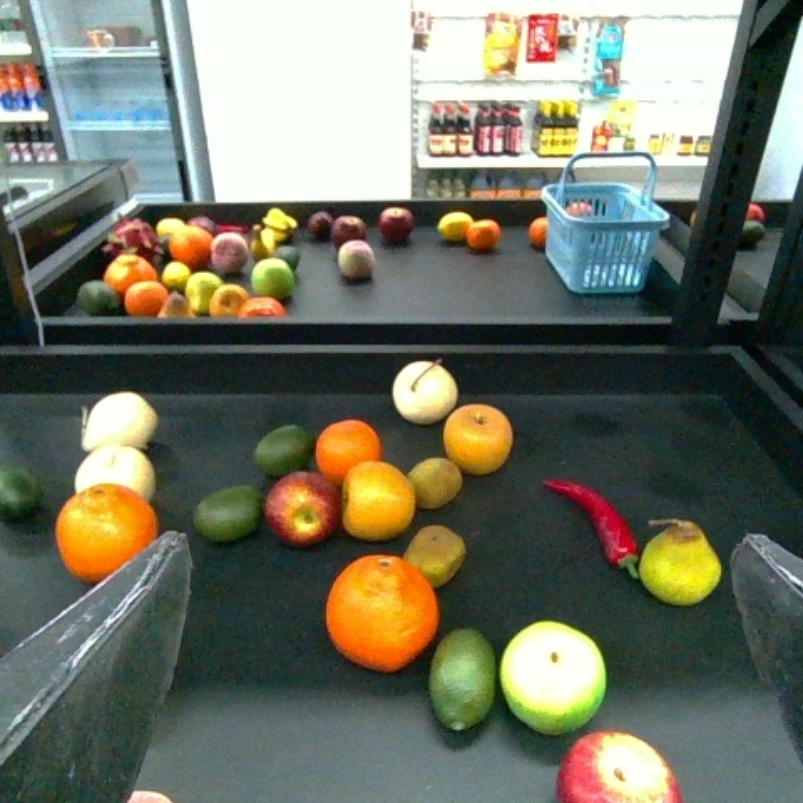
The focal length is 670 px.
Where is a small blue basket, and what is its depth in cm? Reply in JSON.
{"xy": [599, 251], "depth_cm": 134.4}
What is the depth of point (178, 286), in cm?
133.4
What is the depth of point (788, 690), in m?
0.091
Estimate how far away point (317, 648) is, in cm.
61.8
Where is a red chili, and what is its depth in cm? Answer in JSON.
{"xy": [619, 544], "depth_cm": 69.8}
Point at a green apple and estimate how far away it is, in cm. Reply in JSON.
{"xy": [552, 670], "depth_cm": 53.7}
